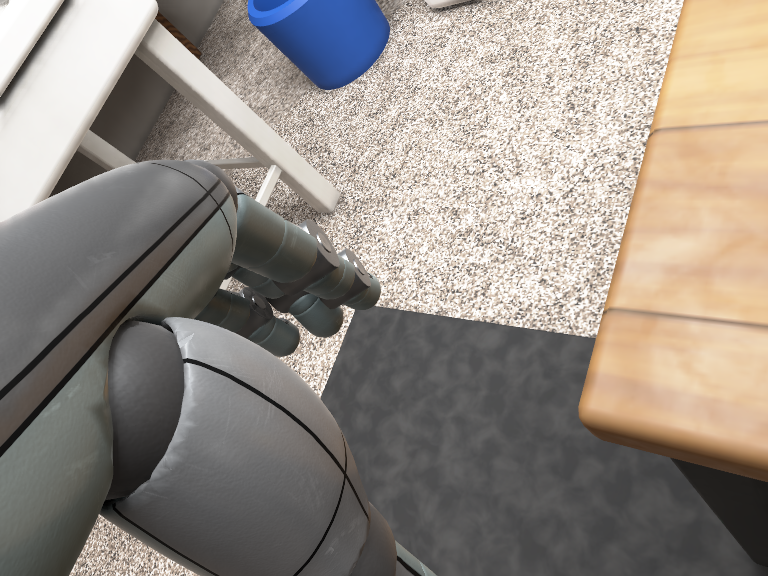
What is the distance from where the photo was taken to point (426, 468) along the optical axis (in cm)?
121.5

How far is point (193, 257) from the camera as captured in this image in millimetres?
109

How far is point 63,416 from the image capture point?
0.069 metres

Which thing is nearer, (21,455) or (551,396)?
(21,455)

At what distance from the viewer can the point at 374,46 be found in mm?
1988

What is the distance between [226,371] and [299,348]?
153.1 cm

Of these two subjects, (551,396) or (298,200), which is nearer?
(551,396)

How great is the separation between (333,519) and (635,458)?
1041mm

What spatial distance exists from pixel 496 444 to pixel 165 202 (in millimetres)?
1125

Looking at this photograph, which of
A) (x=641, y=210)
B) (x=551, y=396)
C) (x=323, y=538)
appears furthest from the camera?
(x=551, y=396)

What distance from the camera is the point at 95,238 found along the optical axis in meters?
0.091

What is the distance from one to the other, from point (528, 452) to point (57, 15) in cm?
121.1

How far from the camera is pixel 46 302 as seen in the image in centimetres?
7.6

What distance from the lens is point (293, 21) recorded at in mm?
1822

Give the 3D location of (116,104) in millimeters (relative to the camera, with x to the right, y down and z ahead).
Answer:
(-1197, -821, 2648)

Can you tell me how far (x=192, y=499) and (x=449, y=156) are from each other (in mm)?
1591

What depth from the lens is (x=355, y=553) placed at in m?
0.106

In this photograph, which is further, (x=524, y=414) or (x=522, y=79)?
(x=522, y=79)

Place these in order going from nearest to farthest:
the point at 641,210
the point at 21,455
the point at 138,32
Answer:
the point at 21,455 → the point at 641,210 → the point at 138,32

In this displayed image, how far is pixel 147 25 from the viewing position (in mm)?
1249

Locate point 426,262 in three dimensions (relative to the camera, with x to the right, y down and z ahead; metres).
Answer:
(0.107, -0.064, 1.489)

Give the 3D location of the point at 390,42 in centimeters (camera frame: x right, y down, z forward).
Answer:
(2.2, -83.7, 201.9)

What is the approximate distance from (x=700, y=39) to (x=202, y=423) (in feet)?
1.323
